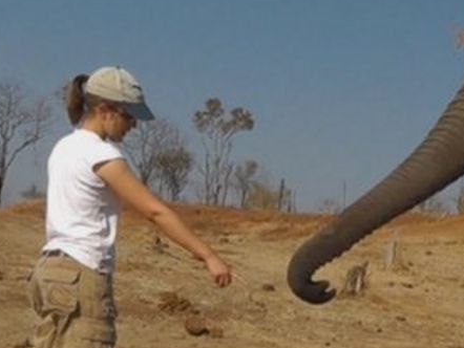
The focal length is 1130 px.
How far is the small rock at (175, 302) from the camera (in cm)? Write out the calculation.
Opposite edges: (157, 305), (192, 305)
Physical size ≈ 34.6 cm
Size in the image = 192 - 157 = 35 px
Depth = focal length * physical size / size in the image = 1130 * 34.6 / 35 = 1117.1 cm
